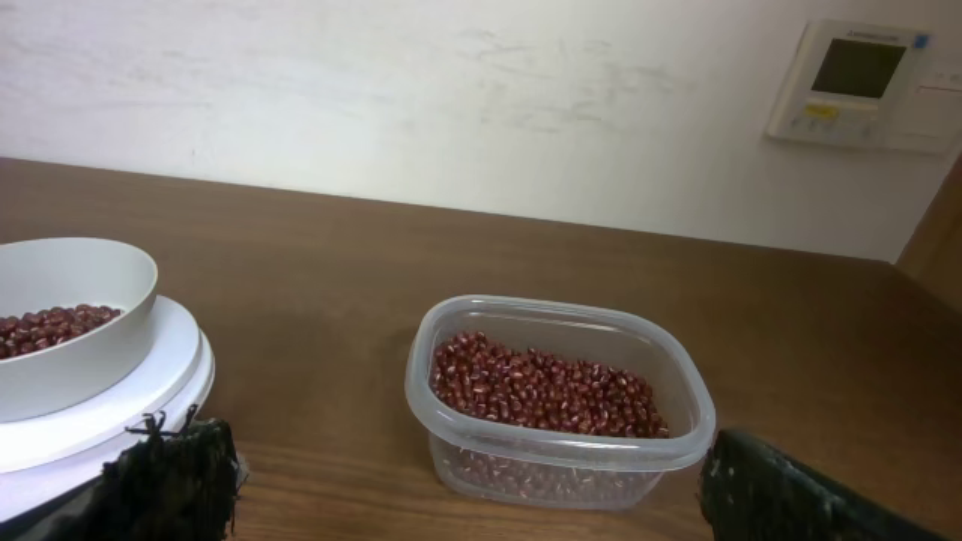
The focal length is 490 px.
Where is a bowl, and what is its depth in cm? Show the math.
Position in the image: (516, 465)
Edges: (406, 390), (714, 420)
Size in pixels = √((714 - 406)² + (420 - 390)²) = 309 px
Real size ≈ 15.6 cm
Depth = focal length · real size / size in pixels = 490 · 15.6 / 309 = 24.7 cm
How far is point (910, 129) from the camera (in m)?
0.553
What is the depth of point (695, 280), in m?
0.539
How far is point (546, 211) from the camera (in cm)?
62.6
